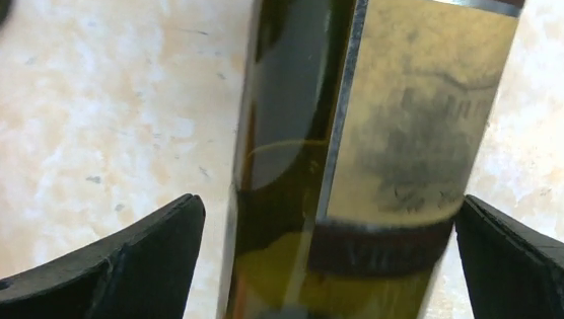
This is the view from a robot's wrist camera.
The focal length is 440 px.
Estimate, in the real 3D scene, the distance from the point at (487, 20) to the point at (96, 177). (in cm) That's roughly 27.9cm.
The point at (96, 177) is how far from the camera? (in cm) It's roughly 30.9cm from the lens.
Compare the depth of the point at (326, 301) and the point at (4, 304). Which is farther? It's the point at (326, 301).
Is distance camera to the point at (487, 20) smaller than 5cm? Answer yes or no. no
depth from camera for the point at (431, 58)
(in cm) It's about 9.2cm away.
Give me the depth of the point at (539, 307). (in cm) Its depth is about 8.6cm.
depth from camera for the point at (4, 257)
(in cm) Its depth is about 34.5cm.
